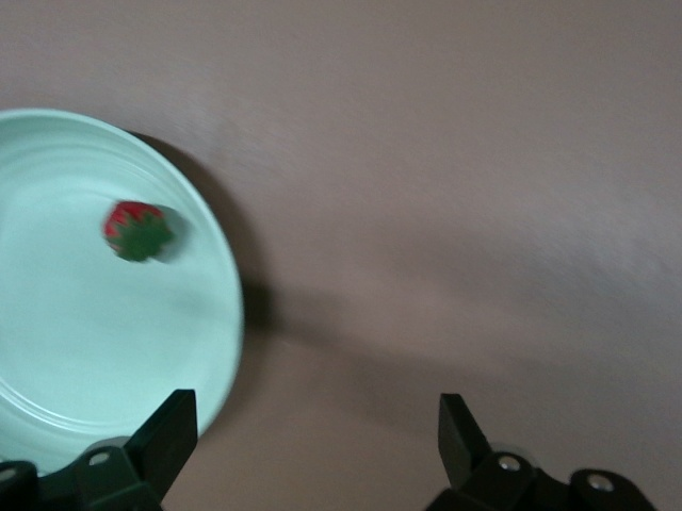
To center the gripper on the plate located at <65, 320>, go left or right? Left
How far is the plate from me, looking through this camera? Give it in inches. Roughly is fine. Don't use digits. Nine inches
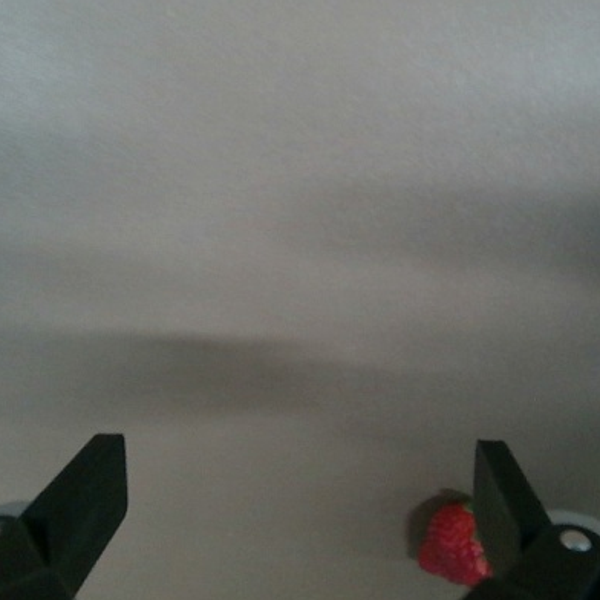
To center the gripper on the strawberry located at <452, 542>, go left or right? Right
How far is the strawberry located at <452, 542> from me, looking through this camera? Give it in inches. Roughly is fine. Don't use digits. Nine inches
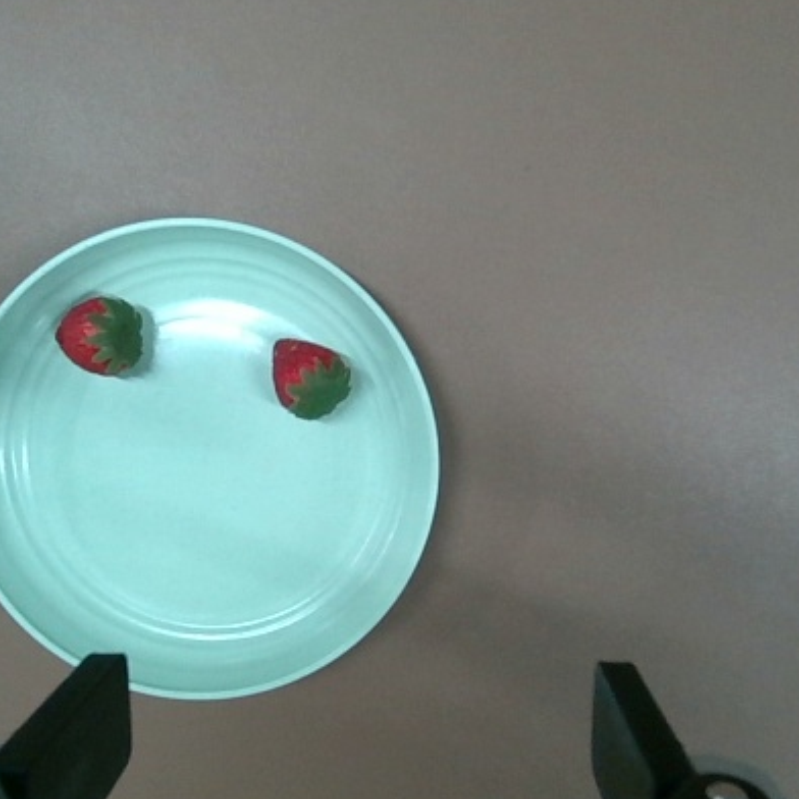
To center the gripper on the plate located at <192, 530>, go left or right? Left
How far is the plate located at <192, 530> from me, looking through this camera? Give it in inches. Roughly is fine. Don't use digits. Fourteen inches
